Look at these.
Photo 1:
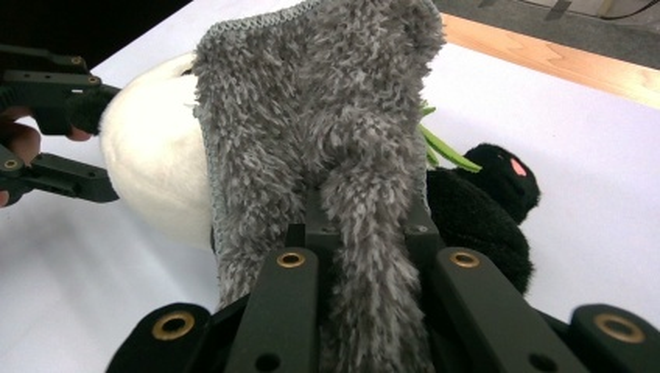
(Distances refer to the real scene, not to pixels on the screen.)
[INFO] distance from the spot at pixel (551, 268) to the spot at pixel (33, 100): 0.335m
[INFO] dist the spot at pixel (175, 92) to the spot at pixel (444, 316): 0.153m
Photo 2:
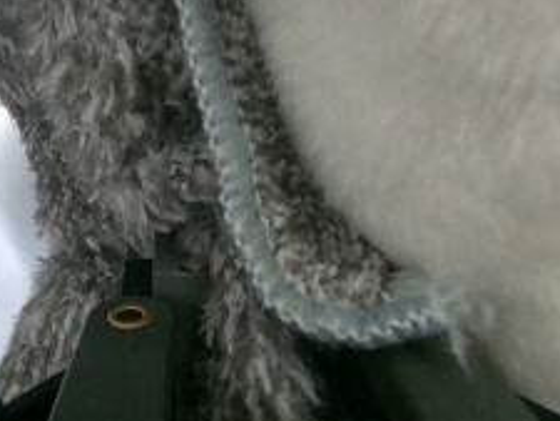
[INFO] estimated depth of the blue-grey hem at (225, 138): 0.078m
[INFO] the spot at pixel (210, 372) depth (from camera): 0.077m
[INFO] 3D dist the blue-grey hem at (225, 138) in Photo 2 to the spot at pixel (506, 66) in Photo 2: 0.042m
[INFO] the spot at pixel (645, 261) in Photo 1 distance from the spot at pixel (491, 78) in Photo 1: 0.178m
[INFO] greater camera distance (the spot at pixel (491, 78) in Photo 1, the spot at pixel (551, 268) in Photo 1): the spot at pixel (491, 78) in Photo 1
